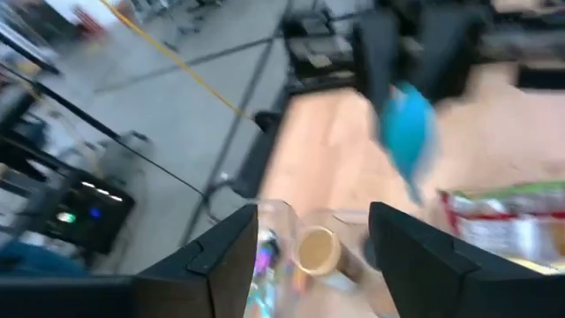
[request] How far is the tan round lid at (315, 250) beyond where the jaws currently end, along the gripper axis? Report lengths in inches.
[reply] 7.6 in
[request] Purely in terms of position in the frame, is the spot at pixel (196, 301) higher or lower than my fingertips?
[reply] Lower
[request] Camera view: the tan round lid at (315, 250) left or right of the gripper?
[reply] Right
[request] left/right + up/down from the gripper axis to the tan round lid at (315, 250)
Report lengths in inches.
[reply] Right: 1.0 in / down: 6.5 in
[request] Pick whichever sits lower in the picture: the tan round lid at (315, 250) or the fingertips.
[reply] The tan round lid at (315, 250)
